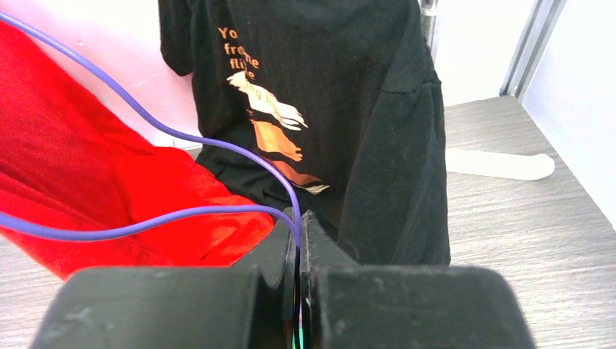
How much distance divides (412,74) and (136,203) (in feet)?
1.56

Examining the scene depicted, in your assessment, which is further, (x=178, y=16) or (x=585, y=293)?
(x=178, y=16)

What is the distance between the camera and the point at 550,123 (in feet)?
1.63

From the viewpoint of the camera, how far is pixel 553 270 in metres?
0.38

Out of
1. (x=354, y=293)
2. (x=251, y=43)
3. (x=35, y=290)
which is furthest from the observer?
(x=35, y=290)

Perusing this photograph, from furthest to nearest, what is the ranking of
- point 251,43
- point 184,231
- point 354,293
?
point 184,231 > point 251,43 > point 354,293

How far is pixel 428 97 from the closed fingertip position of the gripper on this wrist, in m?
0.09

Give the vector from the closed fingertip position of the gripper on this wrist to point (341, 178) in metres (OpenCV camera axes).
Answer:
(0.042, -0.018, 0.174)

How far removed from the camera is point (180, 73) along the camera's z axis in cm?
49.4

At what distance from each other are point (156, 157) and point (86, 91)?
151 millimetres

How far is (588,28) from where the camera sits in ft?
1.35

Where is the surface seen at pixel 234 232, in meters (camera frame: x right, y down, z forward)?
(-0.102, 0.079, 0.460)

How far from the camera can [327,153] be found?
11.50 inches

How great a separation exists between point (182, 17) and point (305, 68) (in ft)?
0.92

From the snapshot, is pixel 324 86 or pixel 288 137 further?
pixel 288 137

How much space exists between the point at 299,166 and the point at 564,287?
338 millimetres

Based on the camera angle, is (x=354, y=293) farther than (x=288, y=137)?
No

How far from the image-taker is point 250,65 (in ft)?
1.06

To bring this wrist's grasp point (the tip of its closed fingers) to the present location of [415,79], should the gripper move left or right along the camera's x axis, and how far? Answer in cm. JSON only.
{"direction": "right", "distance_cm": 5.5}

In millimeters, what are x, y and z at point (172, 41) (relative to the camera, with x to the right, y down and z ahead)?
(-189, -197, 448)

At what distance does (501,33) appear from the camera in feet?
1.67

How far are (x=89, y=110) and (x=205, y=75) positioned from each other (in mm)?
232

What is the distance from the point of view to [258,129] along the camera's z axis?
39.8 cm

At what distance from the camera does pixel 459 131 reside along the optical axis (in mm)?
535

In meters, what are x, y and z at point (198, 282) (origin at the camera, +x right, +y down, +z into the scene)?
(-0.011, 0.011, 0.033)

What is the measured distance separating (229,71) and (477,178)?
0.39 meters

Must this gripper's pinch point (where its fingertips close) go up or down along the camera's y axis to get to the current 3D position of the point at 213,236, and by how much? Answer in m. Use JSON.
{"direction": "down", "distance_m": 0.067}
